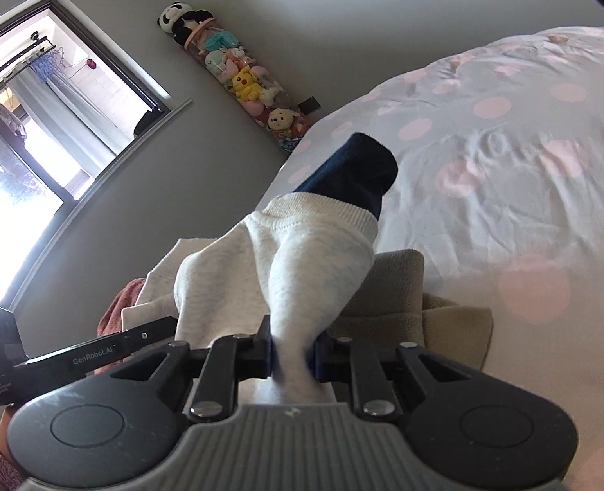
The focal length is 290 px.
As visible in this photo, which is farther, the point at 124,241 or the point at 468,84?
the point at 124,241

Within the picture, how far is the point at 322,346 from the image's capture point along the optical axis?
97 millimetres

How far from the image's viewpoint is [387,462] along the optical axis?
0.129 ft

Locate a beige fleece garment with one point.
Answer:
[408, 300]

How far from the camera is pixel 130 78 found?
1268 mm

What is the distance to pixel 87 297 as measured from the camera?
972mm

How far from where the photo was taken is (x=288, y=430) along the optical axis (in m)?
0.049

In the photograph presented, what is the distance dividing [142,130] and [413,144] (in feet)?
4.750

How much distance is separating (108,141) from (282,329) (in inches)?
104.40

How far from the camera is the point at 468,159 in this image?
0.350 meters

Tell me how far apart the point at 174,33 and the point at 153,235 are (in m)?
1.262

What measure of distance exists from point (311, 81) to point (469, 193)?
1578mm

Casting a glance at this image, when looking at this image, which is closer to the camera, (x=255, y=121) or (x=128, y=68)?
(x=128, y=68)

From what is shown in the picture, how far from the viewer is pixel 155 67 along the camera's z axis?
129.7cm

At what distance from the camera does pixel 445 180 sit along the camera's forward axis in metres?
0.357

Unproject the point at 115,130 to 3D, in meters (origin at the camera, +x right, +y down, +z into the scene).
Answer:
(-1.604, -1.015, 2.023)

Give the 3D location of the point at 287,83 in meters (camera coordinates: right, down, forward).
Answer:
(-0.084, -1.025, 1.643)

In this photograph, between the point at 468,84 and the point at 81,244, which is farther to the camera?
the point at 81,244
